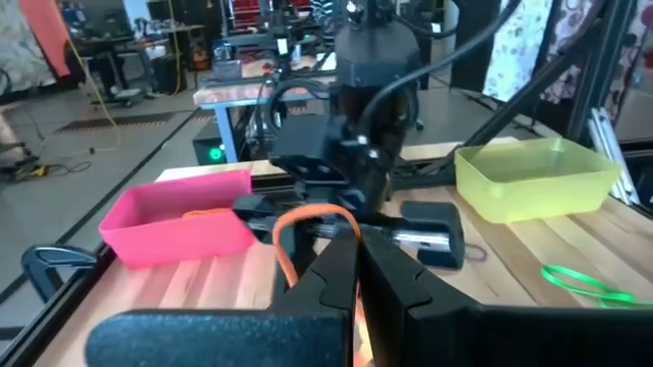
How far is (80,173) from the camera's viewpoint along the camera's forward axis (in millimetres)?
2988

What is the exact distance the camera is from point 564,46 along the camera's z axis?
0.483 meters

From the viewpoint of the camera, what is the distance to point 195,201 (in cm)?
50.6

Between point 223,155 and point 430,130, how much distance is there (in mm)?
1933

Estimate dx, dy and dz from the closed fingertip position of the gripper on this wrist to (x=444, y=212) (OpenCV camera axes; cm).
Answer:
(5.8, -0.4, 8.6)

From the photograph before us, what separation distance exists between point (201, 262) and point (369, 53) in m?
0.337

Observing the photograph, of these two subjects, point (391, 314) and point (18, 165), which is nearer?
point (391, 314)

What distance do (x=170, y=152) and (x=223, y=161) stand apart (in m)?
1.515

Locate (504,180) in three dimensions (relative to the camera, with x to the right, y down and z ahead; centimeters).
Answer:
(29.1, -0.9, 54.5)

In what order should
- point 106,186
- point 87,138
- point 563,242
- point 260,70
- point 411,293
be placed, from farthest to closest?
point 87,138 → point 106,186 → point 260,70 → point 563,242 → point 411,293

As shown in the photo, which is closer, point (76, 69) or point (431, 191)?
point (431, 191)

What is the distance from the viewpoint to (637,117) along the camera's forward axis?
2645 mm

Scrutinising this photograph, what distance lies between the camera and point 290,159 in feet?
0.702

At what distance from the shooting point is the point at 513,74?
3.288 m

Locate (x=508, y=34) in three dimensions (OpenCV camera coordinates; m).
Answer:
(1.795, -1.519, 3.265)

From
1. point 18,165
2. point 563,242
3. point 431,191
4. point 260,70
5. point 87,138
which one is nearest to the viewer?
point 563,242

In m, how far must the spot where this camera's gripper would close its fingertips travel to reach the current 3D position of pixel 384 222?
0.118

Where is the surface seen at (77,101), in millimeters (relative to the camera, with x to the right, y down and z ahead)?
(-3937, -1330, 5117)

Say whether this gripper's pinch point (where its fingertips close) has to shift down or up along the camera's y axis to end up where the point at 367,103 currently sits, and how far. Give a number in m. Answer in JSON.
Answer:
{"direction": "up", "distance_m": 0.081}

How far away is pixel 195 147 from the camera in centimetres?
204.7

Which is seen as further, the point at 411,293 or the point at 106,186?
the point at 106,186

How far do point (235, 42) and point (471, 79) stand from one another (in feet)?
8.776

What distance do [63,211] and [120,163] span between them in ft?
2.731

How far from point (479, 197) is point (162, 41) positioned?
19.411 ft

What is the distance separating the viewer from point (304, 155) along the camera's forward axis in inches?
8.03

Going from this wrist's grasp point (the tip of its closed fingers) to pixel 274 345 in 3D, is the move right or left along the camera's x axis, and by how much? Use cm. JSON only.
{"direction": "left", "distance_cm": 1.6}

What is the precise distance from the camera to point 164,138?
365.8 cm
